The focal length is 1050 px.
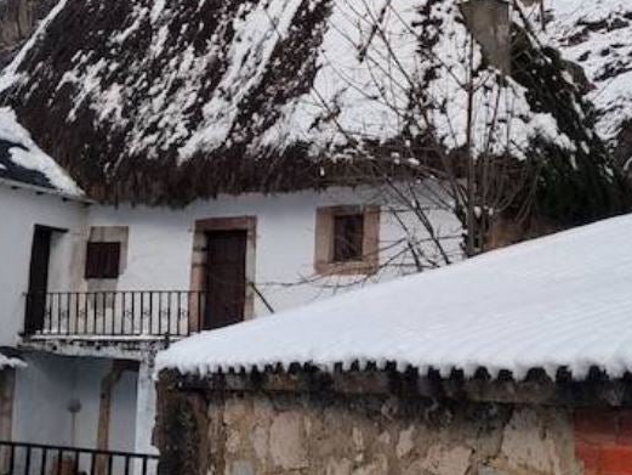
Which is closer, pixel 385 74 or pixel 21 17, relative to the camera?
pixel 385 74

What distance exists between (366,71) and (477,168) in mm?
3298

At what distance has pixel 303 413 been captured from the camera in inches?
190

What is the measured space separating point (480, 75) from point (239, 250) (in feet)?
14.9

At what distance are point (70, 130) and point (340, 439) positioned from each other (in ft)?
46.4

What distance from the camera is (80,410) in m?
17.3

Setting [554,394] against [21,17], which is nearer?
[554,394]

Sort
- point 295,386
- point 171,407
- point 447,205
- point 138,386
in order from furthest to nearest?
point 138,386 → point 447,205 → point 171,407 → point 295,386

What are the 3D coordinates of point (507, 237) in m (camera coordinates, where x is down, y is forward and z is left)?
(-0.01, 13.58, -2.42)

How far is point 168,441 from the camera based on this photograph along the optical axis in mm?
5562

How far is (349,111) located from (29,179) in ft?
17.6

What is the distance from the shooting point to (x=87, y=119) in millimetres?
17749

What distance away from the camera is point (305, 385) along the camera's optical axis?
4.60 metres

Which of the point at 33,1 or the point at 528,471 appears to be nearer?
the point at 528,471

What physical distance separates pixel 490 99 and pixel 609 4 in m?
24.6

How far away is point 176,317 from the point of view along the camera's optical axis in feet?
52.9

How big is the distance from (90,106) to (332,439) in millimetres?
14223

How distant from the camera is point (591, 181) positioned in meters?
14.3

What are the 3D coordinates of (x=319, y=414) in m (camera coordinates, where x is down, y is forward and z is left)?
(0.79, 4.75, -0.01)

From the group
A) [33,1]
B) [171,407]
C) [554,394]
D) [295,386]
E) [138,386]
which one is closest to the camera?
[554,394]

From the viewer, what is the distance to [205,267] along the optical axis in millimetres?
16062

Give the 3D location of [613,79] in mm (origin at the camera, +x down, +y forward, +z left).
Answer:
(-4659, 31524, -8708)

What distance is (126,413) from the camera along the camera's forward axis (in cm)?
1697
